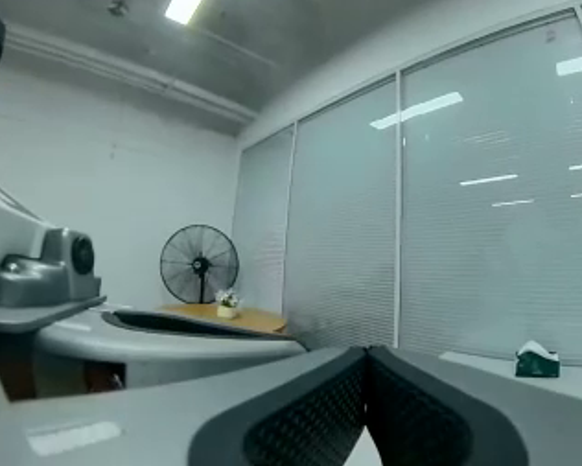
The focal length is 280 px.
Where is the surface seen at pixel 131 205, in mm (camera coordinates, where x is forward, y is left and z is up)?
(2786, 1622, 256)

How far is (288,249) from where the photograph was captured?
2211 millimetres

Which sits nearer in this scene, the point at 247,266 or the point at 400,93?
the point at 400,93

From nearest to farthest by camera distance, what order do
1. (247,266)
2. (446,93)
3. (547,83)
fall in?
(547,83) < (446,93) < (247,266)

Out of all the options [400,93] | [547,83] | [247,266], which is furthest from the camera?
[247,266]

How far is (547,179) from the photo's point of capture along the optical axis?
779 mm

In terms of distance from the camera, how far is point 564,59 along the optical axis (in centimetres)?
68.4

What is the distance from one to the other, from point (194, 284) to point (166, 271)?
0.991ft

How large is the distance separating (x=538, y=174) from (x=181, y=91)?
9.909ft

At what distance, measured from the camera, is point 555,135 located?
74.9 centimetres

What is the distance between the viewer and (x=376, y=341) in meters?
1.43

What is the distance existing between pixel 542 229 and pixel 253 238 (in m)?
2.33

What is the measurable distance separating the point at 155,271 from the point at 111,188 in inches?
36.49

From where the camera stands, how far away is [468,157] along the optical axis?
1078mm

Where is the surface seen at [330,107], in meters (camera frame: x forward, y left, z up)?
(1.980, -0.269, 0.950)

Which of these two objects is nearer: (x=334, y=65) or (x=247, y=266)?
(x=334, y=65)

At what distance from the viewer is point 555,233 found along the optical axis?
2.467 ft

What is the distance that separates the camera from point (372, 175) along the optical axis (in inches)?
61.59

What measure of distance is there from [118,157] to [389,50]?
272.9 cm

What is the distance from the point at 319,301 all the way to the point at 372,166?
0.95m

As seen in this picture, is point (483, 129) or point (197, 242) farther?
point (197, 242)

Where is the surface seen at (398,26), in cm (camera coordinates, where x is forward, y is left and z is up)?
(148.6, -65.0, 139.6)

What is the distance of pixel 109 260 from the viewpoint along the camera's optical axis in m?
2.66
